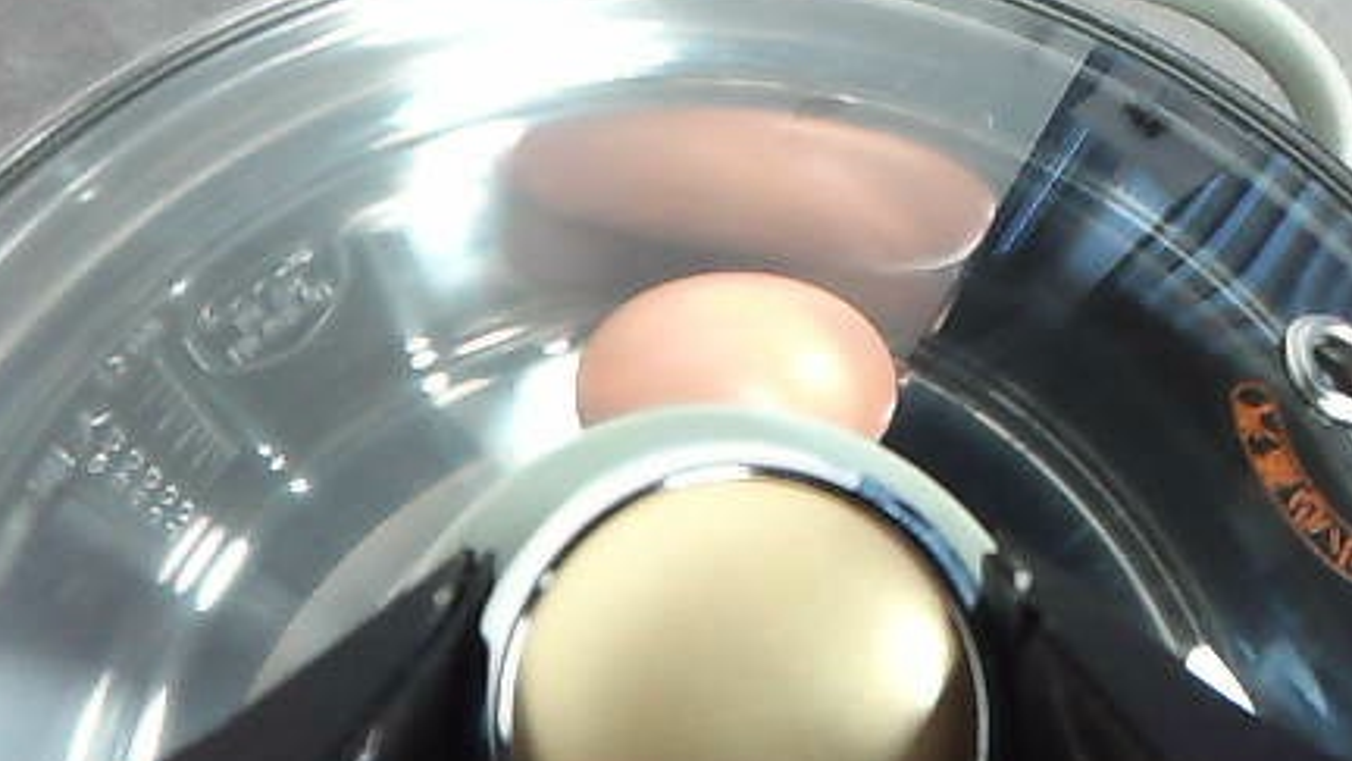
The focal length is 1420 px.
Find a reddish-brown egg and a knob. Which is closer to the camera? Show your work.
Reddish-brown egg: pixel (740, 349), depth ≈ 21.2 cm
Knob: pixel (740, 731), depth ≈ 10.6 cm
Compare the depths: 10.6 < 21.2
Closer to the camera: knob
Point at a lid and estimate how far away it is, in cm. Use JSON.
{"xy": [186, 371], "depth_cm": 21.1}
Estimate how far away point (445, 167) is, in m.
0.220
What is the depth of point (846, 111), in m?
0.227
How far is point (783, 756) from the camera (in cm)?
10.5
